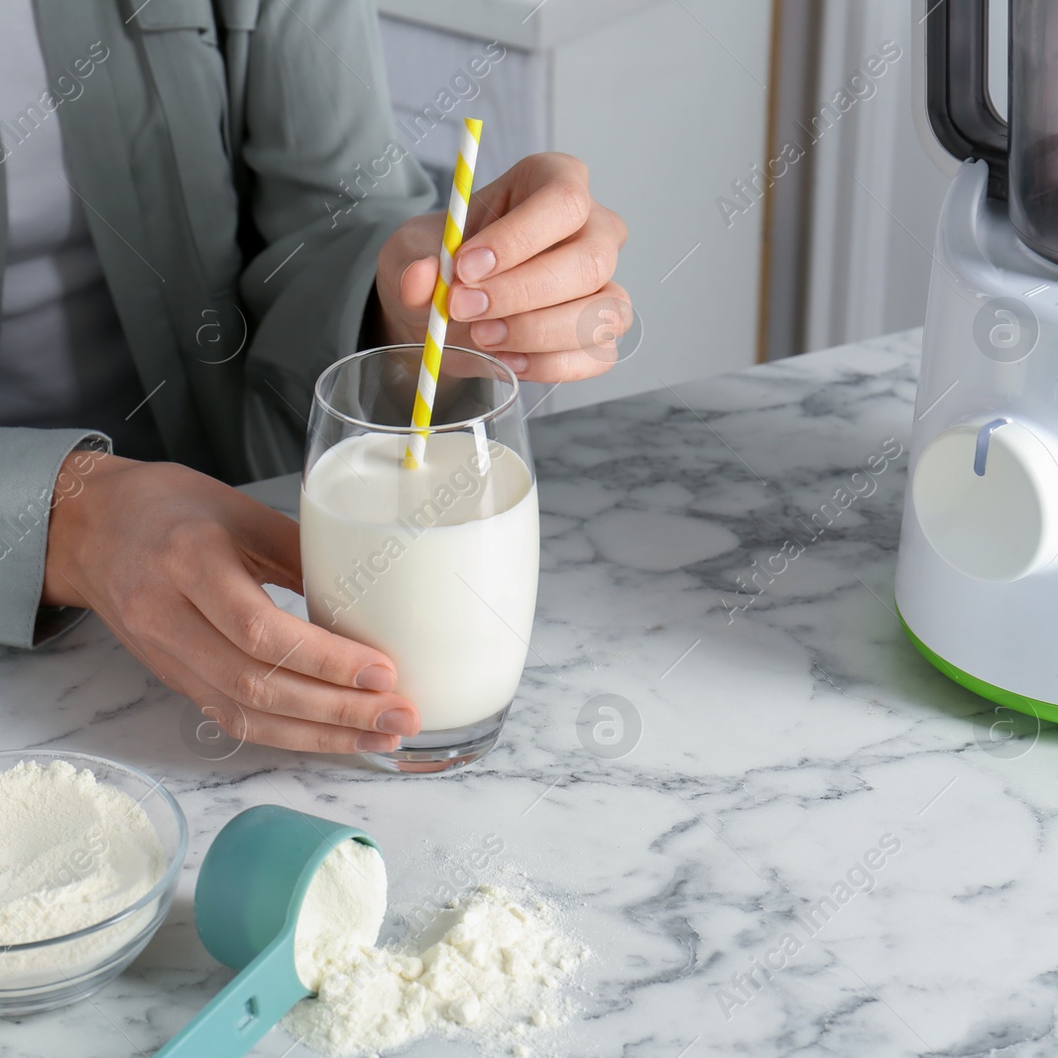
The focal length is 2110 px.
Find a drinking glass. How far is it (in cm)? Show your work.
Position in the image: (424, 539)
Edge pixels: (400, 346), (456, 764)
Span in the image = √((456 − 400)² + (764 − 346)²) = 422 px
Physical span ≈ 14.2 cm
Depth = focal length × physical span ÷ span in the image = 2110 × 14.2 ÷ 422 = 71.0 cm
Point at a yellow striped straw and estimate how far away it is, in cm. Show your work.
Position in the image: (443, 293)
Edge pixels: (411, 467), (472, 118)
Span in the image = √((472 − 411)² + (467 − 118)²) = 354 px
Physical span ≈ 11.8 cm
Depth = focal length × physical span ÷ span in the image = 2110 × 11.8 ÷ 354 = 70.3 cm
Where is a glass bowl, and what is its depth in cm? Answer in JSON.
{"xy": [31, 960], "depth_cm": 62.5}
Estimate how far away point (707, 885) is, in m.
0.688
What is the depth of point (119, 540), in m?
0.765
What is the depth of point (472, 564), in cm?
70.3
